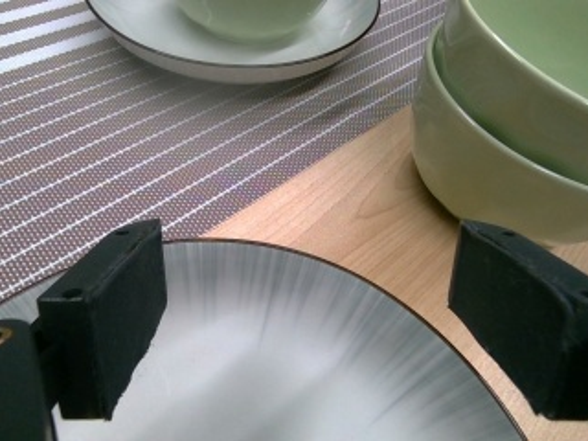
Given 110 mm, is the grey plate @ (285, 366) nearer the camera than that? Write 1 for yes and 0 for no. 0
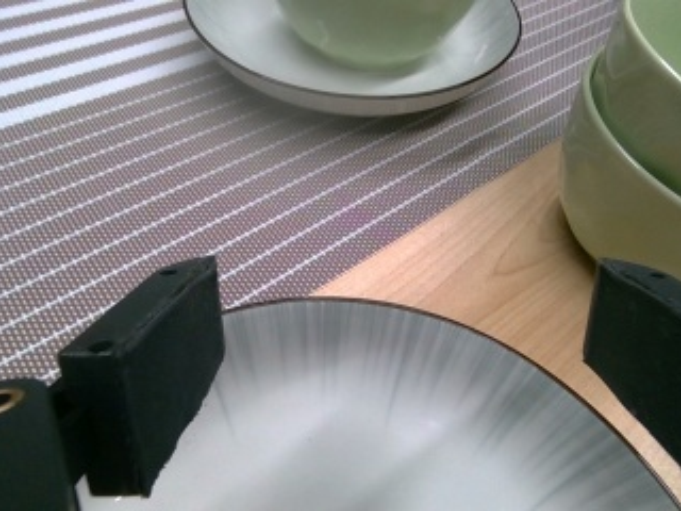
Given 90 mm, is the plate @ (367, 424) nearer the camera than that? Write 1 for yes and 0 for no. 0
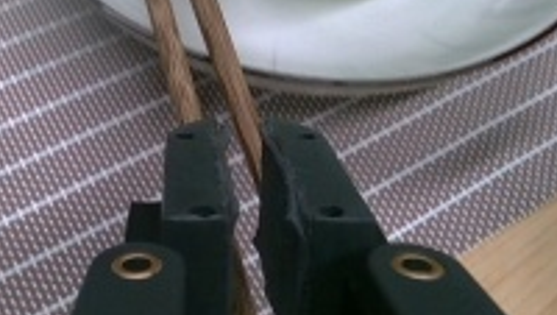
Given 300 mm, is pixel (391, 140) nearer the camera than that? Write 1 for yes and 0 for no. 1
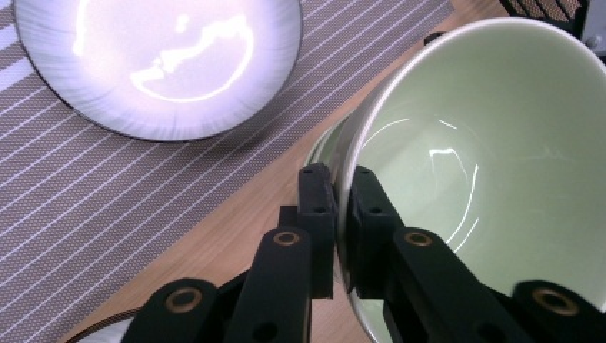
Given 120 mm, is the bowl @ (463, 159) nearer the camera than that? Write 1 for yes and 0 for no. 0
